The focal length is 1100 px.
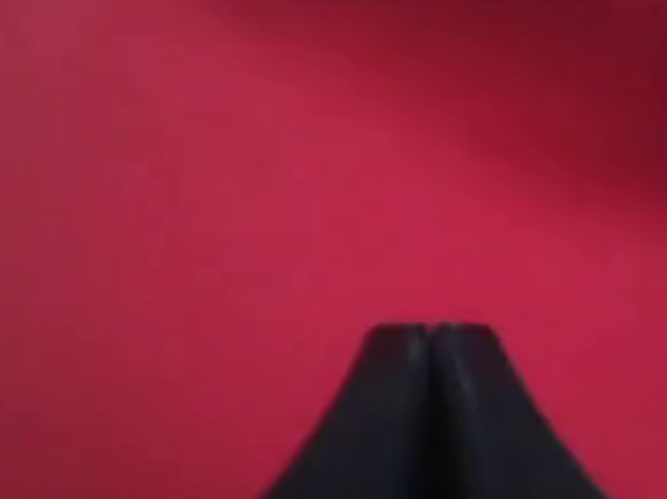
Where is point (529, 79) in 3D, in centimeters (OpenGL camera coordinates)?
(4.2, 3.6, -23.1)

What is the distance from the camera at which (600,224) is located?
220 mm

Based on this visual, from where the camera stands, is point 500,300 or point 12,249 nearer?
point 500,300

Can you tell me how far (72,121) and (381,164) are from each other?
0.07m

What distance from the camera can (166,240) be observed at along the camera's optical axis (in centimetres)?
24.1

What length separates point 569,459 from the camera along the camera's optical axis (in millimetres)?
90

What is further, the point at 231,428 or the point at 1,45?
the point at 1,45

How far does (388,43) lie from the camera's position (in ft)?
0.79

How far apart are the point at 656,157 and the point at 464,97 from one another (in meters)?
0.04

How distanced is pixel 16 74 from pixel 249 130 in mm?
59

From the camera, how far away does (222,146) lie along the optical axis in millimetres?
243

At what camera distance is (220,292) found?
235 millimetres

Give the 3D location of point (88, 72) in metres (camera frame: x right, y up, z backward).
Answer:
(-0.056, 0.041, -0.256)

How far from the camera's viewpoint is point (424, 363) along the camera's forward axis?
10.6 cm

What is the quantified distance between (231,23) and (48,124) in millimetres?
47

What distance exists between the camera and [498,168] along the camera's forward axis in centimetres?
22.8

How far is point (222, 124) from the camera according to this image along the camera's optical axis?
245 mm

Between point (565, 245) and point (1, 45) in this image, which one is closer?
point (565, 245)

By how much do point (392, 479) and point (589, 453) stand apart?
0.430 ft

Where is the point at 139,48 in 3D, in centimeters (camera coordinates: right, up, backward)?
(-4.4, 4.6, -25.4)

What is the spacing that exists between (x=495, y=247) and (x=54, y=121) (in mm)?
105
